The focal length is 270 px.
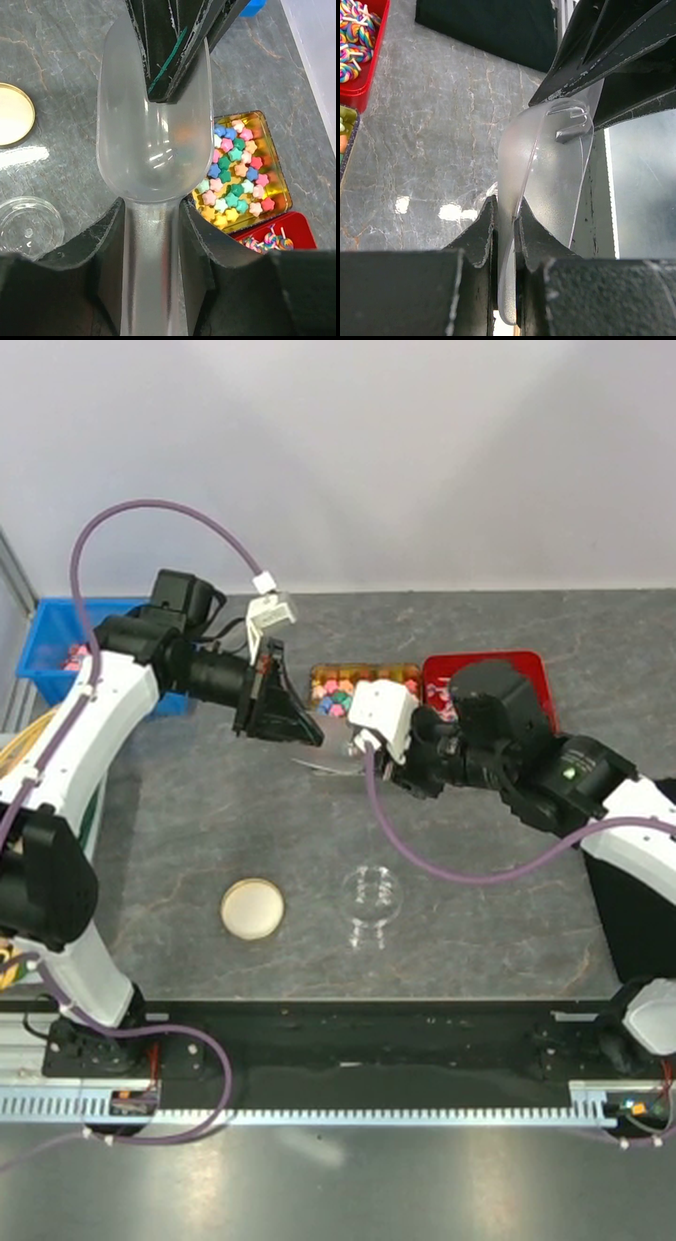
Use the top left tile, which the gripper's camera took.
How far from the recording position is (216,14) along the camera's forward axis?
0.440 ft

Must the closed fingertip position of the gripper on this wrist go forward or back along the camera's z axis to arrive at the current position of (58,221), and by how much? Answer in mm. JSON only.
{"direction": "forward", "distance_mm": 207}

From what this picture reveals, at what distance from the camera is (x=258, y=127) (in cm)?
46.4

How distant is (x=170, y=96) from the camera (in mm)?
157

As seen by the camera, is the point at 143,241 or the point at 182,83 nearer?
the point at 143,241

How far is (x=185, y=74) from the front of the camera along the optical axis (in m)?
0.15

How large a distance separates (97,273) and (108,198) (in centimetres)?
33.4

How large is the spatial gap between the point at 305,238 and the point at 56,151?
409mm

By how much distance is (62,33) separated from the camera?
405 mm

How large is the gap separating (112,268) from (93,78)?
0.38 meters

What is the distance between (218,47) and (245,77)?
7.8cm

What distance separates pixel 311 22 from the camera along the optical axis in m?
0.57

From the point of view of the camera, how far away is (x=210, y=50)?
0.501 feet

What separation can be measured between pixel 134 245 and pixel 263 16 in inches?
23.94

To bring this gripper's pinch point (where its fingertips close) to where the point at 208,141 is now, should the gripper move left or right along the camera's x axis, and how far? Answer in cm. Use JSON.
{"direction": "right", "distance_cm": 2.9}

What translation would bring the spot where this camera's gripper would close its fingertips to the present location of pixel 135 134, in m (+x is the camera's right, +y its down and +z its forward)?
(-0.010, -0.039, 0.002)

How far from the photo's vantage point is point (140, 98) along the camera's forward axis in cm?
15.6

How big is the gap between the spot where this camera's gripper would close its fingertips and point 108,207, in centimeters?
25.0

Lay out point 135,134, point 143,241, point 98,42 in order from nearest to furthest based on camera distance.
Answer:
point 143,241 < point 135,134 < point 98,42

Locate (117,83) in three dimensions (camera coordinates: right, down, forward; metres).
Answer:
(-0.028, -0.047, 0.151)

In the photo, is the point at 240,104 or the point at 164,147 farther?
the point at 240,104

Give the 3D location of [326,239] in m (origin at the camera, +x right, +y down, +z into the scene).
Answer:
(0.301, 0.136, 0.525)

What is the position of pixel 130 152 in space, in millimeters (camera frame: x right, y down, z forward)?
(-21, -8, 146)

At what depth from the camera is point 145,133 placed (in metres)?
0.15

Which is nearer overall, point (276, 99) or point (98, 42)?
point (98, 42)

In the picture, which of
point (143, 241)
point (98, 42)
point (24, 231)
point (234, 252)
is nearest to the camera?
point (234, 252)

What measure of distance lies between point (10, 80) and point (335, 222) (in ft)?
2.02
